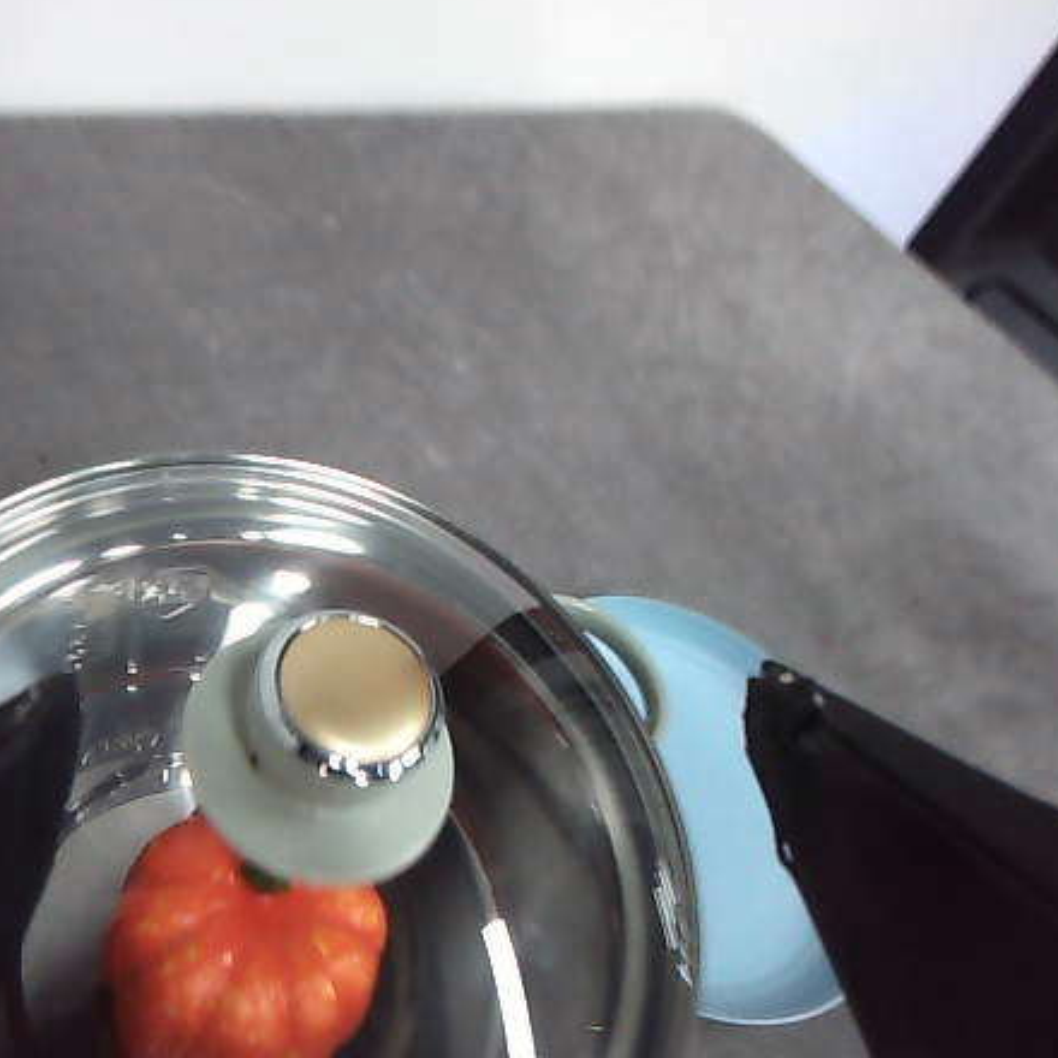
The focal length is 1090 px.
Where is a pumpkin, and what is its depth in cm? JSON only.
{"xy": [244, 963], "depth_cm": 29.4}
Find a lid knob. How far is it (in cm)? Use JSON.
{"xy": [330, 734], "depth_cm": 25.0}
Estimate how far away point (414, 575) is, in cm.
38.5
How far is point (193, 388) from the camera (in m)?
0.593
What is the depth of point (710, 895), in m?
0.479
